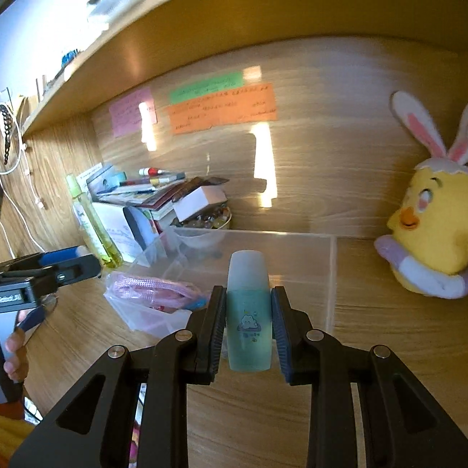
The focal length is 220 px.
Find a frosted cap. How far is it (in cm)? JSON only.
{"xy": [247, 269], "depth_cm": 12.4}
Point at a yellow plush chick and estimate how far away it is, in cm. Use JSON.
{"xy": [437, 225], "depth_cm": 17.0}
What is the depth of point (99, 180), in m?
0.407
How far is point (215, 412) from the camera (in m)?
0.166
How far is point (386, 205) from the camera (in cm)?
31.1
